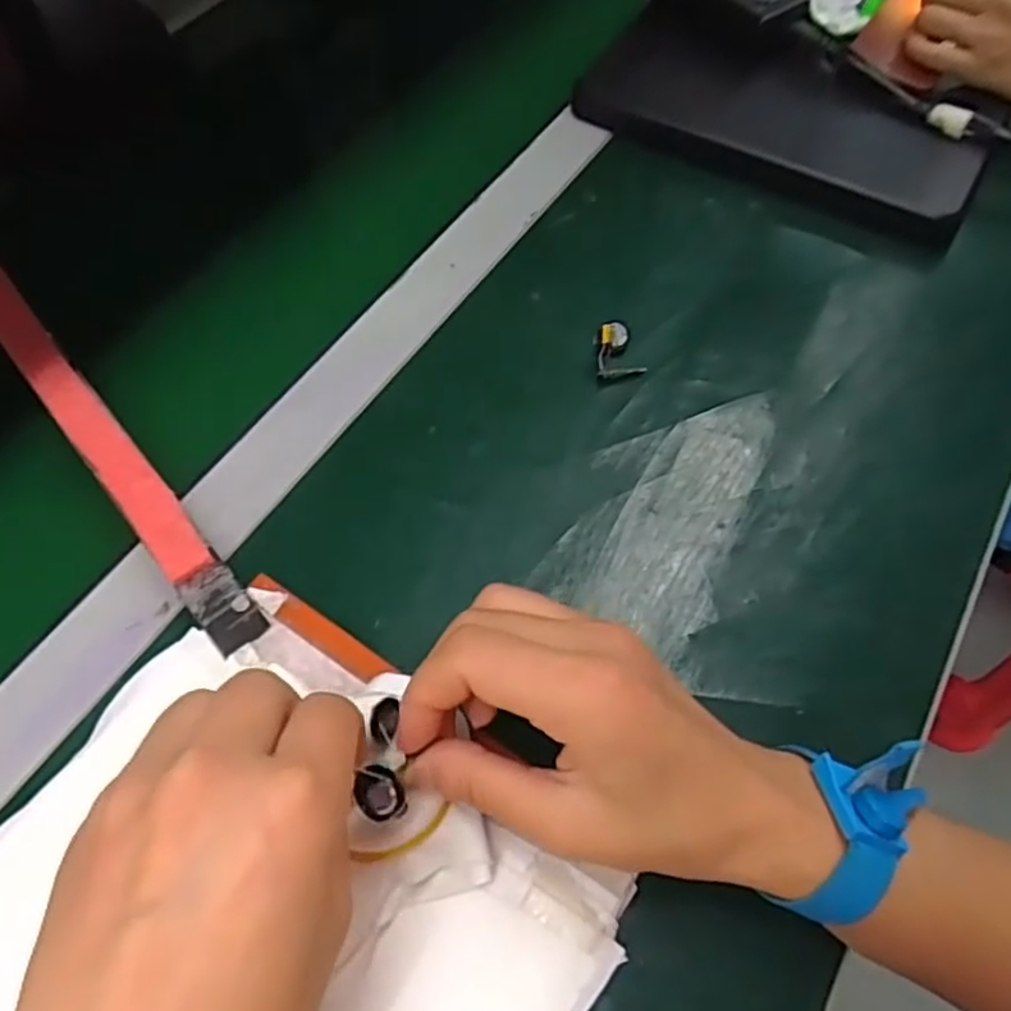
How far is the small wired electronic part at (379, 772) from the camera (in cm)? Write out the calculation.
Opposite edges: (376, 701), (380, 823)
Real span: about 4.2 cm
Span in pixels = sqrt((380 - 376)^2 + (823 - 701)^2) = 122 px
Focal length: about 800 px
Distance from the camera = focal length * real span / span in pixels = 800 * 4.2 / 122 = 27.5 cm
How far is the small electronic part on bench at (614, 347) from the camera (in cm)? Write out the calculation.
Opposite edges: (618, 320), (618, 380)
Real span: about 3.2 cm
Span in pixels = 380 - 320 = 60 px
Distance from the camera = focal length * real span / span in pixels = 800 * 3.2 / 60 = 42.7 cm
